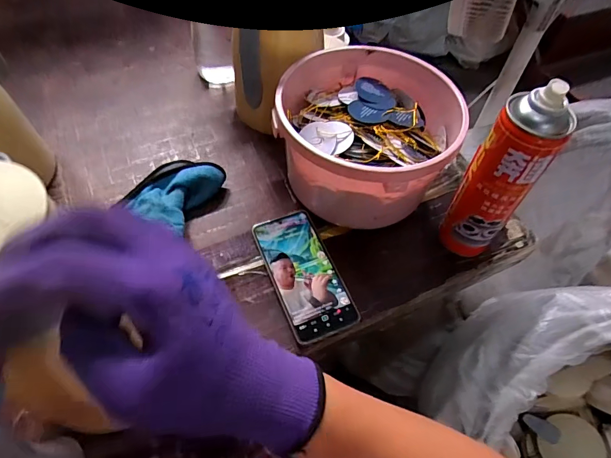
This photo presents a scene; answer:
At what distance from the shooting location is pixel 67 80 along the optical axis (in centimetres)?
67.3

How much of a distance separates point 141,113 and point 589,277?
948mm

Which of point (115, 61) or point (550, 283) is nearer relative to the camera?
point (115, 61)

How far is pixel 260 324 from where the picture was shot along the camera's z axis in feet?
1.457

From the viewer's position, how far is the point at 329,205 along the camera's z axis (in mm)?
506

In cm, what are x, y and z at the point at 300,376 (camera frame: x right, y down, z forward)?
(-0.3, 8.0, 21.6)

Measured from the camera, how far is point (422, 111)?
1.796 ft

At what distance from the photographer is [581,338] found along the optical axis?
0.538 metres

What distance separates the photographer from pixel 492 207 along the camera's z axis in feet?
1.416

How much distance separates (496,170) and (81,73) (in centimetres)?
67.2

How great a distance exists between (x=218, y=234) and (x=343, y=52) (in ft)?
0.978

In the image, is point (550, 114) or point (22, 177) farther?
point (550, 114)

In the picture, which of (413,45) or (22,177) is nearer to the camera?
(22,177)

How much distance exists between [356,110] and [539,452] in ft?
1.961

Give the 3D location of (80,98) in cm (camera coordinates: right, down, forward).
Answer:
(-36.1, -20.9, 65.1)

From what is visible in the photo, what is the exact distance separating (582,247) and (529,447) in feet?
1.427

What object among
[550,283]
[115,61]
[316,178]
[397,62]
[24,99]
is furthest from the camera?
[550,283]

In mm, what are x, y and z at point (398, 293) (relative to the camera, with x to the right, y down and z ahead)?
(113, 79, 482)

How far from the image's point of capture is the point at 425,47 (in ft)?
7.084

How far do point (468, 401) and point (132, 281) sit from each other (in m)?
0.512

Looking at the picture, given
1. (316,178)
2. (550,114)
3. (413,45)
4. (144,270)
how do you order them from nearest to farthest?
1. (144,270)
2. (550,114)
3. (316,178)
4. (413,45)

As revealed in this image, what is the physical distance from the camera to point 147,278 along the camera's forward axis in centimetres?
17.4

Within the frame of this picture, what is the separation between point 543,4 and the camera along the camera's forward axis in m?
0.745
